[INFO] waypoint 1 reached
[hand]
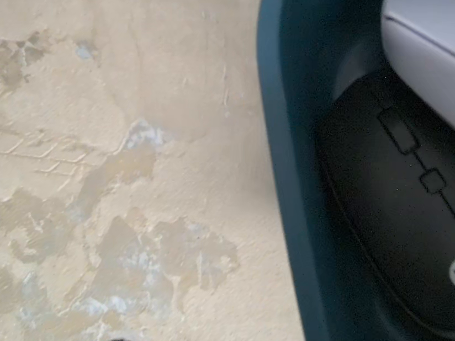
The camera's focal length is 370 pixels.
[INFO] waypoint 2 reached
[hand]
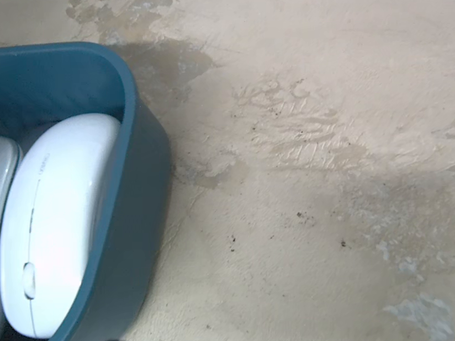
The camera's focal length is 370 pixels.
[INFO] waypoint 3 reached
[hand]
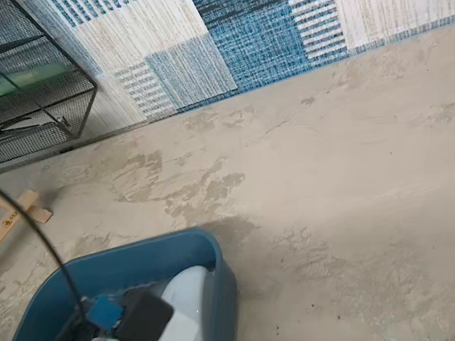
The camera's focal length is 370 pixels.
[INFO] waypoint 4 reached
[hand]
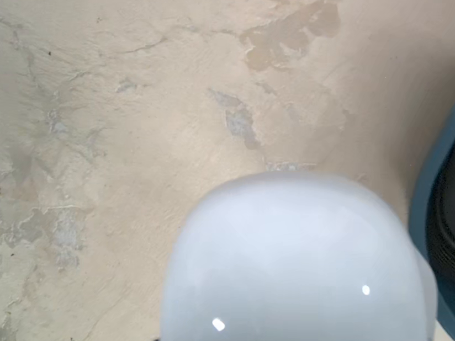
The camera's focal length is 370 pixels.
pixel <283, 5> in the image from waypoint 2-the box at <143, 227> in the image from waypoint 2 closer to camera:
box at <143, 227> in the image from waypoint 2
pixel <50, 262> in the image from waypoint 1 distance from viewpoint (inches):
7.1
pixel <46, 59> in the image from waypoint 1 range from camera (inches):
7.4
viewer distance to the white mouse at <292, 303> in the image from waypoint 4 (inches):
2.9
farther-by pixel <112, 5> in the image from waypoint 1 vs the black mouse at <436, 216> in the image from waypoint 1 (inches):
2.9
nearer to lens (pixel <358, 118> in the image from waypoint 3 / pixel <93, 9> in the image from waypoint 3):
pixel <358, 118> in the image from waypoint 3
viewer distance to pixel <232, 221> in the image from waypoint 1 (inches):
6.3
